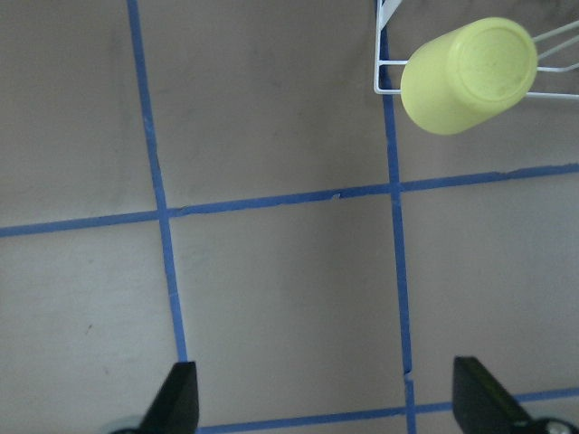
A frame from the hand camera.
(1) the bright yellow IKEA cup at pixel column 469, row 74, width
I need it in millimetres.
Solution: Just about 62 millimetres.
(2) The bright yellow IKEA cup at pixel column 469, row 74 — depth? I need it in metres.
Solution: Around 0.258 metres.
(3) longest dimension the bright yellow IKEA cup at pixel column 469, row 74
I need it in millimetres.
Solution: Around 95 millimetres, longest side.
